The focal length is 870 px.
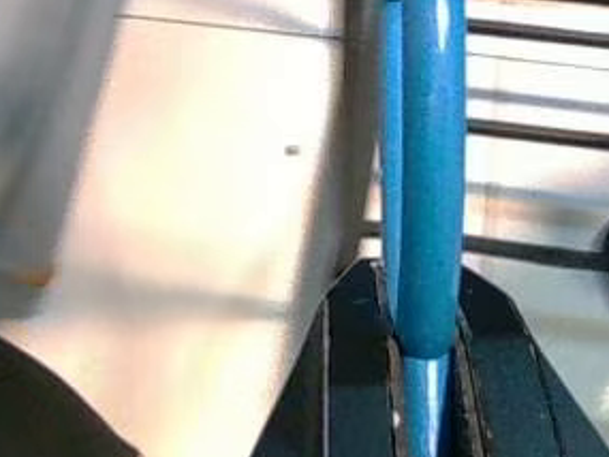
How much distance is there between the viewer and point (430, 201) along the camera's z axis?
0.081m

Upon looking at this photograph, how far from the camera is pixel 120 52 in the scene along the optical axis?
905 mm

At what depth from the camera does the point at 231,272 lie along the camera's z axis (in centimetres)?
79.0

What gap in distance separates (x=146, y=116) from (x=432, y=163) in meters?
0.813

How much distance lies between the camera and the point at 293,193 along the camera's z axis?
0.819m

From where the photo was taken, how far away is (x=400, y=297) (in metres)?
0.083

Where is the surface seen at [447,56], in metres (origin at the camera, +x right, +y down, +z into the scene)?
(0.014, -0.016, 0.080)

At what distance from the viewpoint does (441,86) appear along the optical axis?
0.080m

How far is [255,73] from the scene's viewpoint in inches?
34.59

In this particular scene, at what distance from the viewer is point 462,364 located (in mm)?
82

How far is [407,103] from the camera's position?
0.081 m

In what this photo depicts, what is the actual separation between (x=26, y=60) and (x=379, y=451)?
536 mm

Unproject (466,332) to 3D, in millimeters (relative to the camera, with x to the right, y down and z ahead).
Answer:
(16, 10, 85)

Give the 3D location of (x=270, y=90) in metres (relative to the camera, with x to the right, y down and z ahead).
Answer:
(-0.035, -0.142, 0.868)

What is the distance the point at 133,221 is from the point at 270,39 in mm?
242
